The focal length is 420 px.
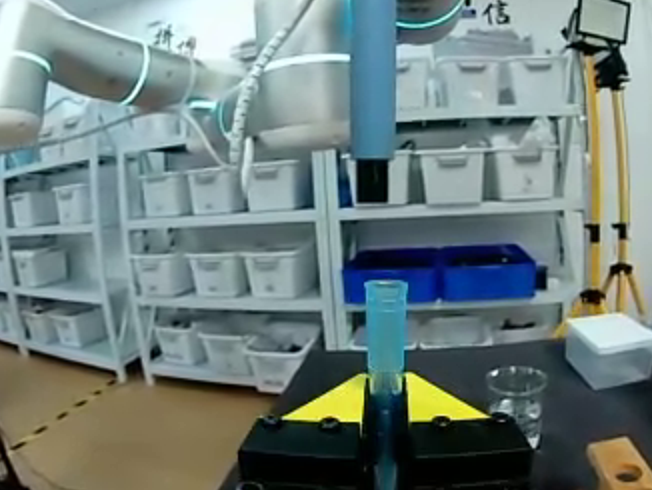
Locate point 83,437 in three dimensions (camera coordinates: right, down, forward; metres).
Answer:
(-1.217, 0.930, 1.658)

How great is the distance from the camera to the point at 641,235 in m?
1.974

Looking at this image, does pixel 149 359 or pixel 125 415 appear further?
pixel 149 359

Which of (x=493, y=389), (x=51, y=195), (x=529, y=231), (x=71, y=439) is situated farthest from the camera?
(x=51, y=195)

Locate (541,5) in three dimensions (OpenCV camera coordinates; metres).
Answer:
(1.228, -1.428, 1.963)

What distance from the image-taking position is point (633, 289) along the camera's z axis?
5.383 feet

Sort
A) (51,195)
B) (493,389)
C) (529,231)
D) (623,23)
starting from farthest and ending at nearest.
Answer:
1. (51,195)
2. (529,231)
3. (623,23)
4. (493,389)

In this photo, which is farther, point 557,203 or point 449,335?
point 449,335

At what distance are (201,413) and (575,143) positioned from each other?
236.2 centimetres

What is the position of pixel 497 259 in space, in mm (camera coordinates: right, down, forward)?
(847, 75, 1982)

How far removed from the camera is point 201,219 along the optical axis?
2032 millimetres

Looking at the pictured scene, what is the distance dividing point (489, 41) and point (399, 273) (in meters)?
1.449

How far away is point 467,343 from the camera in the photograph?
196.8 centimetres

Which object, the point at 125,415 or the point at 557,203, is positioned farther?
the point at 125,415

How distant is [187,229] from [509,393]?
252.1 cm

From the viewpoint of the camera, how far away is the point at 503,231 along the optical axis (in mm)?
2210

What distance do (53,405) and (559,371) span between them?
98.44 inches

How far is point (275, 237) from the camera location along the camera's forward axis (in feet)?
8.122

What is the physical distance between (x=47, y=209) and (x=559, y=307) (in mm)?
3361

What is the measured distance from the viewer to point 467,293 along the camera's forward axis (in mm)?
1707

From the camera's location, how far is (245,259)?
2095 millimetres

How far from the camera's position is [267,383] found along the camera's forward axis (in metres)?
1.950

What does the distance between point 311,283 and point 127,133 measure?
52.76 inches
